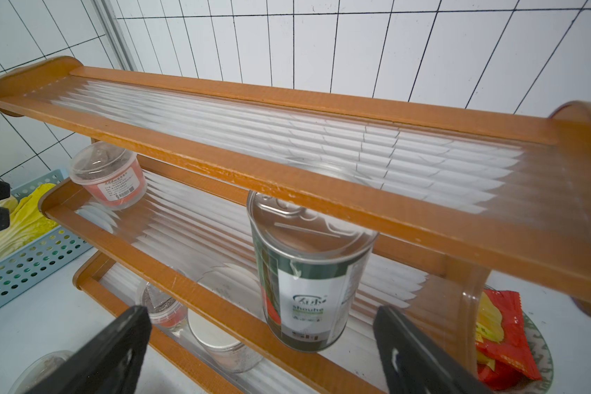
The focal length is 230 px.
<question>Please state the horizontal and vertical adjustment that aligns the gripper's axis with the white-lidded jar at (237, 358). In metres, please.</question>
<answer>left 0.029 m, down 0.193 m</answer>
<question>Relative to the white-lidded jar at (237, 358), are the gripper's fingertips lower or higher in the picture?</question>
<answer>higher</answer>
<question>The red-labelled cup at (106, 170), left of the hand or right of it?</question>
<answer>left</answer>
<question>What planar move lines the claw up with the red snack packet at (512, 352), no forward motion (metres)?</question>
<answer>right 0.271 m, down 0.178 m</answer>
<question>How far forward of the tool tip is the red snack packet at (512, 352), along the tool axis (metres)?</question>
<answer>about 0.092 m</answer>
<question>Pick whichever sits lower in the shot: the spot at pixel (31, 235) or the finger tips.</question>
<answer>the finger tips</answer>
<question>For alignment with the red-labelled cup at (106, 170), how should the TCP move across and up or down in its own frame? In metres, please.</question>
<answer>left 0.200 m, down 0.031 m</answer>
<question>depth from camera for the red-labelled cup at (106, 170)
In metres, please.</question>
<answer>about 0.299 m</answer>
